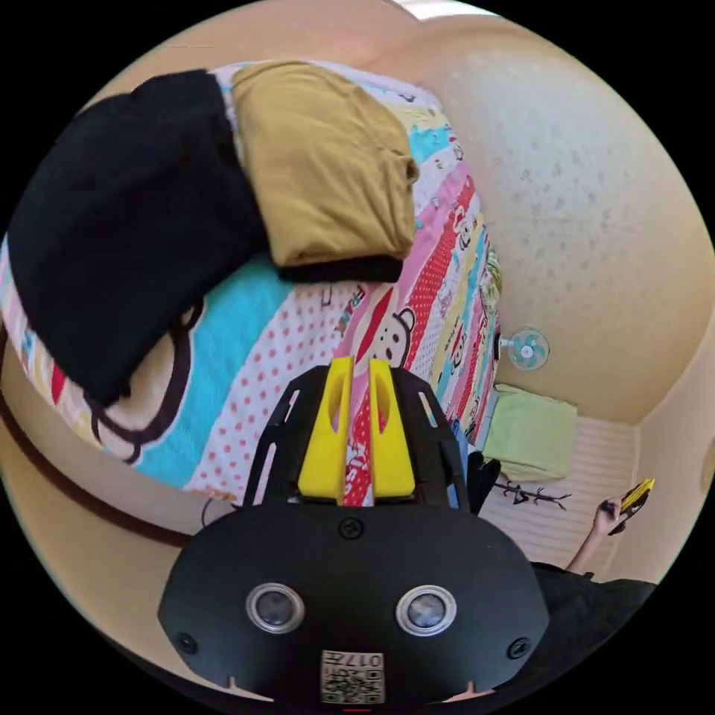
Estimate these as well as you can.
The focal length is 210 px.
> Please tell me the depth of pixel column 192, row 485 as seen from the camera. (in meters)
0.164m or so.
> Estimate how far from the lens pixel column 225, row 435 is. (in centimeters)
Estimated at 18.5cm.
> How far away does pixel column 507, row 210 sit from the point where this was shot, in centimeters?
Approximately 80.3cm.
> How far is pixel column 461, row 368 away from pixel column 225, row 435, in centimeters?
The distance is about 82.5cm.
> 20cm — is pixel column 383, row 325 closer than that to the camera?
No.
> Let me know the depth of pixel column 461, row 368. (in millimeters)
Roughly 796mm from the viewpoint.
